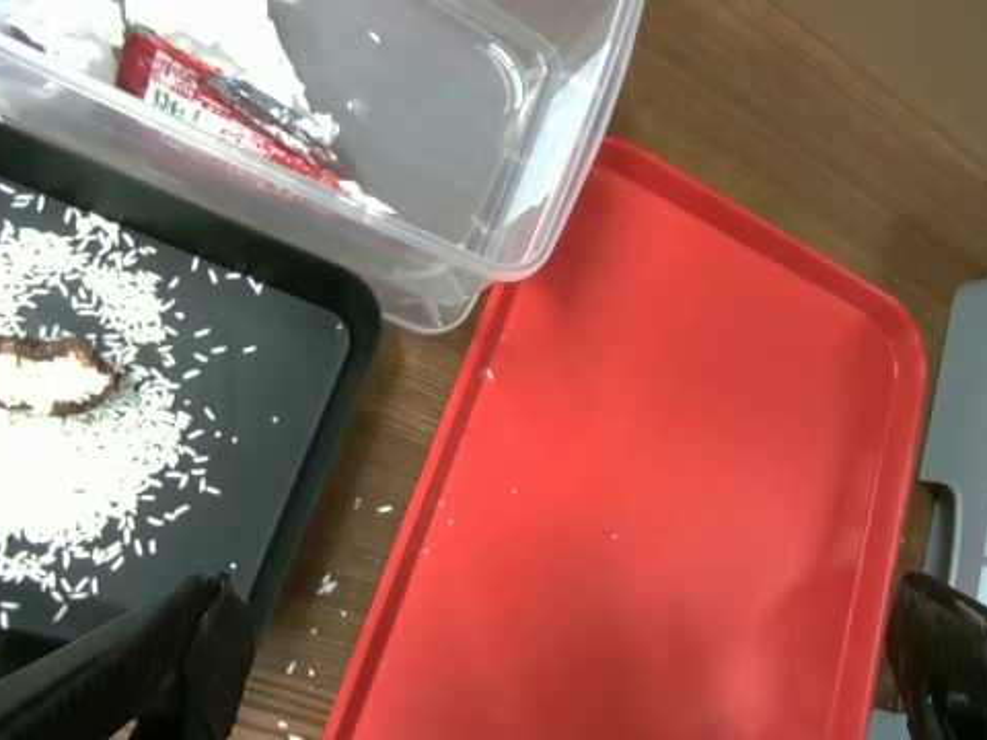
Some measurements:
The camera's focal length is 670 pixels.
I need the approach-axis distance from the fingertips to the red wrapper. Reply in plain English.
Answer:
Moving straight along its axis, the tool tip reaches the level of the red wrapper after 8.9 inches.
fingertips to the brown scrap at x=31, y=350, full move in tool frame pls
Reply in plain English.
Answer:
The TCP reaches the brown scrap at x=31, y=350 after a tool-frame translation of 8.0 inches to the left, 1.2 inches down and 6.1 inches forward.
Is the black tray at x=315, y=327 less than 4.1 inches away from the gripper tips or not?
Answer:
No
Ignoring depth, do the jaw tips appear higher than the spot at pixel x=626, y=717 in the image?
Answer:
Yes.
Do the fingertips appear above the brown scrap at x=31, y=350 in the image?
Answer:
No.
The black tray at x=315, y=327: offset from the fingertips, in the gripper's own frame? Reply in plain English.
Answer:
The fingertips will meet the black tray at x=315, y=327 after a gripper-frame move of 4.8 inches to the left, 1.9 inches down and 8.7 inches forward.
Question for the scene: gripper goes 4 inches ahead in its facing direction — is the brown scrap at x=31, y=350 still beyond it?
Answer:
Yes
